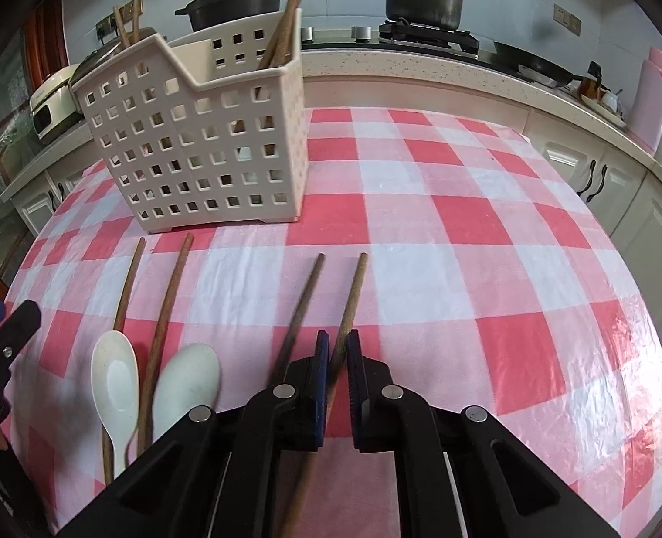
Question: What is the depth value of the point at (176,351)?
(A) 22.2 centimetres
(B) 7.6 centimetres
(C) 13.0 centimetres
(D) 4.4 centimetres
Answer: (C) 13.0 centimetres

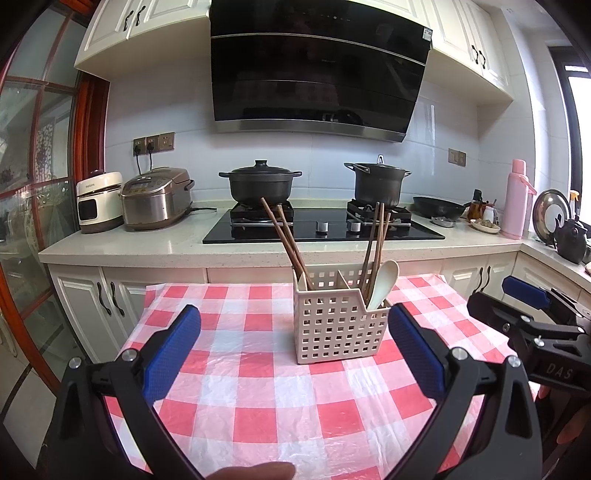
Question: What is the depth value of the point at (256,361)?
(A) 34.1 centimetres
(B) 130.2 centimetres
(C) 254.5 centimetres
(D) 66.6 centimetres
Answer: (A) 34.1 centimetres

